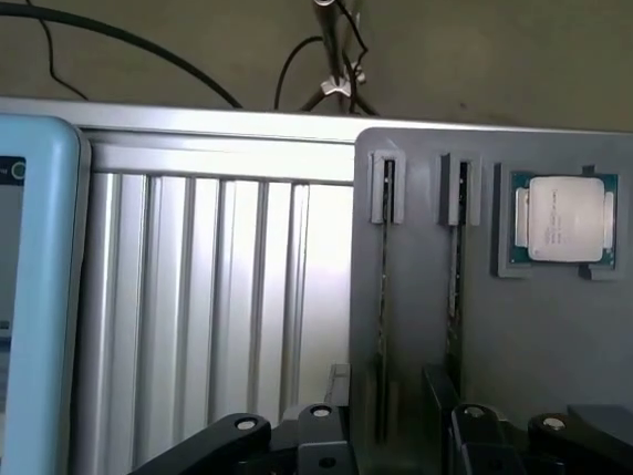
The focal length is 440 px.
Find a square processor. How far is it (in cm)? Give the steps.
Location: (564, 214)
Opposite edges: (514, 217), (614, 220)
Size in the image = √((614 - 514)² + (220 - 217)²) = 100 px
Physical size ≈ 5.0 cm
Distance from the camera = focal length · physical size / size in the image = 440 · 5.0 / 100 = 22.0 cm
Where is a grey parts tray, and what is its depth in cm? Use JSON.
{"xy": [557, 336], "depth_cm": 22.6}
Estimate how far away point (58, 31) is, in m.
1.085
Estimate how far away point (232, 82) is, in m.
1.077
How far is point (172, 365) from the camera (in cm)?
23.8
